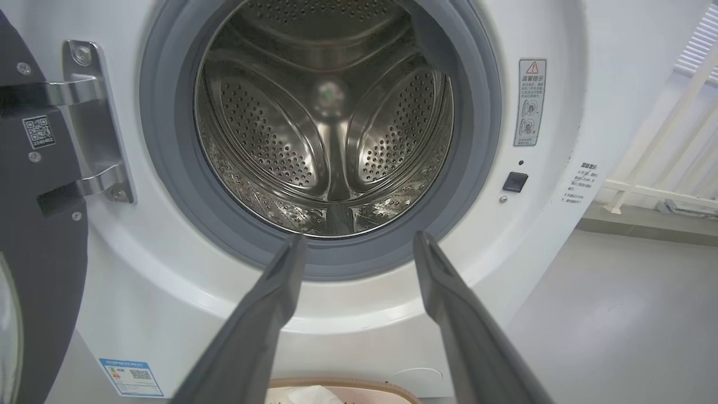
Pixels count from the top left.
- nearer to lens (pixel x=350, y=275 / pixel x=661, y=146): Pixel x=350, y=275.
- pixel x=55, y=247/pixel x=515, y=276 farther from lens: Pixel x=515, y=276.
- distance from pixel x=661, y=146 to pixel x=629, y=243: 49.6 centimeters.
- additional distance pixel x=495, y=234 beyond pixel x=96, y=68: 11.5 centimeters.
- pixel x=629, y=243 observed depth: 135.2 centimeters.
